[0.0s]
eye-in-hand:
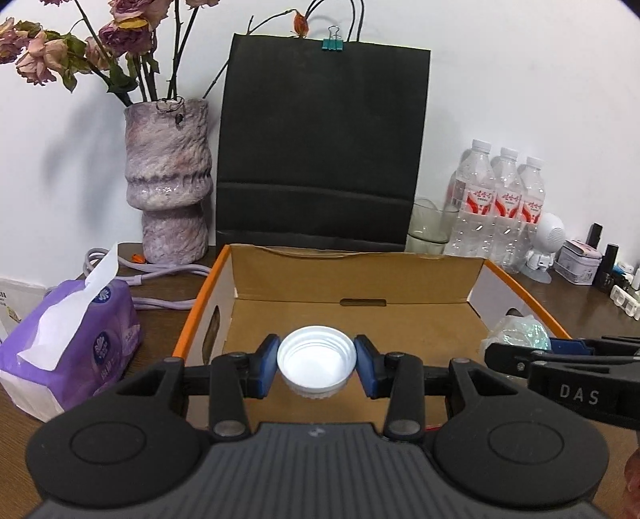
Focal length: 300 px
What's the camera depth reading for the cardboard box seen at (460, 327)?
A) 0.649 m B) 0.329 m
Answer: B)
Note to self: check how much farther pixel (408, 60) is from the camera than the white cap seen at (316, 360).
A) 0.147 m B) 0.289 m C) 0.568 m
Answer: A)
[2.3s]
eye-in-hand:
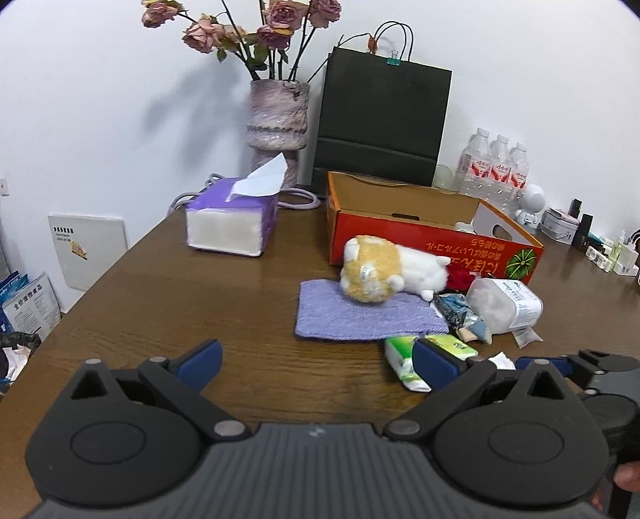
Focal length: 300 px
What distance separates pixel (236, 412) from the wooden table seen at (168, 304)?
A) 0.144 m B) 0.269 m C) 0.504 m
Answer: A)
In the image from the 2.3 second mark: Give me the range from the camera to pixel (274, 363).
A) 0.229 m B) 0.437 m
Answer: A)
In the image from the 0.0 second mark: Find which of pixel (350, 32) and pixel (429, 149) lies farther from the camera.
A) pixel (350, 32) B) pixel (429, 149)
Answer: B)
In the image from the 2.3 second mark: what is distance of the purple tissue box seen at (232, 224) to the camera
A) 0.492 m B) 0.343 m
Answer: B)
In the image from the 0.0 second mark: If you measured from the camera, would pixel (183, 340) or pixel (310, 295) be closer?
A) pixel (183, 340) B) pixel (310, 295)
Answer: A)
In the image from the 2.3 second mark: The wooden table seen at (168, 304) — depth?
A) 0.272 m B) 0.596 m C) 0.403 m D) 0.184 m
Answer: A)
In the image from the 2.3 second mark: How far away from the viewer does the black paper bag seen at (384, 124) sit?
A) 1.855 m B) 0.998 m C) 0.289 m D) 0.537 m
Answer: D)
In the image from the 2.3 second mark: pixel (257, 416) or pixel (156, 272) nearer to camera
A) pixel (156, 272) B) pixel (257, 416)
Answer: B)
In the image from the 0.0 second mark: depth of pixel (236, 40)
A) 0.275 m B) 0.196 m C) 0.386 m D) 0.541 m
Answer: A)
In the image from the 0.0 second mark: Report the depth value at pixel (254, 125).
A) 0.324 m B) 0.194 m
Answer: A)
